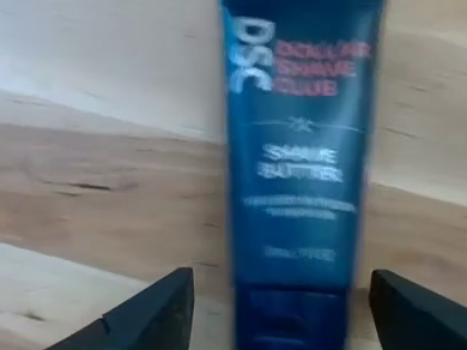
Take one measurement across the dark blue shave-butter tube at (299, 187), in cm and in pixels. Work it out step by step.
Actual span ≈ 3.3 cm
Edges: (229, 187), (364, 187)
Span in the image = 364 − 229 = 135 px
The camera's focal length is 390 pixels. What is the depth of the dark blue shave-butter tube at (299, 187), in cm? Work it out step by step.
Depth = focal length × actual span ÷ span in the image = 390 × 3.3 ÷ 135 = 9.5 cm
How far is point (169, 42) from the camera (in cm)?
11.1
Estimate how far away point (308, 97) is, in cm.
9.0
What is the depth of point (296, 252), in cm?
9.2
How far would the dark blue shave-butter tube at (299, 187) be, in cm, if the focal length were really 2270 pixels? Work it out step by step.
Depth = focal length × actual span ÷ span in the image = 2270 × 3.3 ÷ 135 = 55.5 cm
